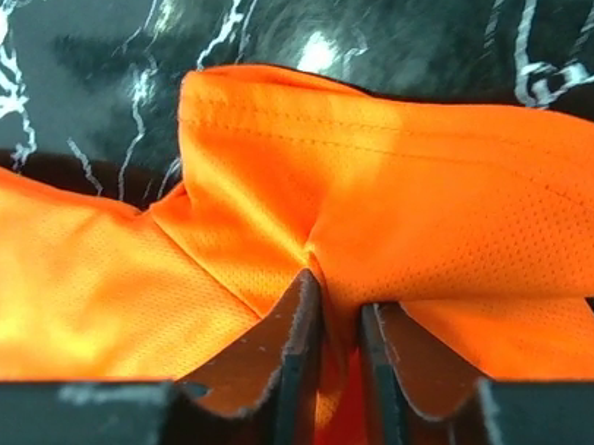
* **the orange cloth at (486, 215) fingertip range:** 1.7 inches.
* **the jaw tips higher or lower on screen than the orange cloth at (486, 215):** Lower.
